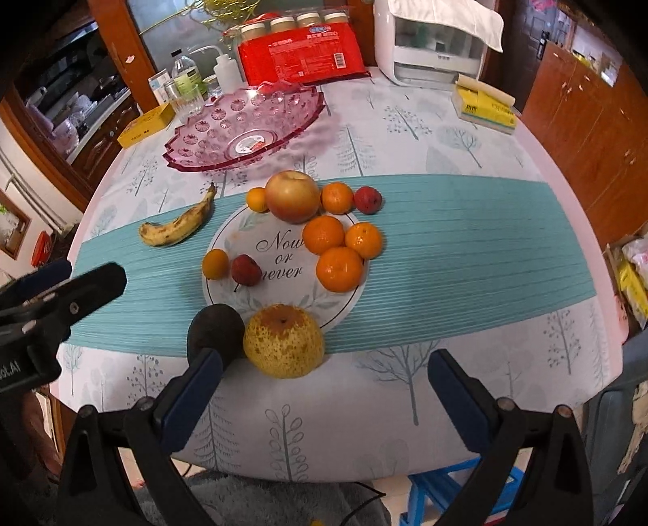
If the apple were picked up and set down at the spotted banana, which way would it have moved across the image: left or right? left
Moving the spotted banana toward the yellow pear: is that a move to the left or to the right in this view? right
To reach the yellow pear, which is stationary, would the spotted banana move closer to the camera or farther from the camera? closer
